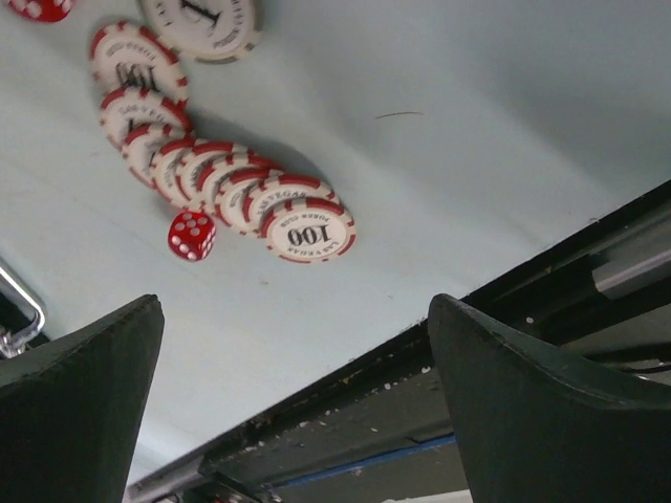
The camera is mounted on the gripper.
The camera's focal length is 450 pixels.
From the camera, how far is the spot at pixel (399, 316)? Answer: The depth is 9.0 in.
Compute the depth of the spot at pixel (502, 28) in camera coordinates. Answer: The camera is 5.1 in from the spot at pixel (502, 28).
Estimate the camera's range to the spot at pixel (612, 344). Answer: It's about 7.5 in away.
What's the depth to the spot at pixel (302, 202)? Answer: 7.0 in from the camera.
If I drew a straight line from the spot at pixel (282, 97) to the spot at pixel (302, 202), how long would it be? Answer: roughly 1.6 in
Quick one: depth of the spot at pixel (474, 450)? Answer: 4.6 in.
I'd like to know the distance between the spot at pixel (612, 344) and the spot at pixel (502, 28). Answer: Somewhere around 5.3 in.
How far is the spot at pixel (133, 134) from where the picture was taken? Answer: It's 6.9 in away.
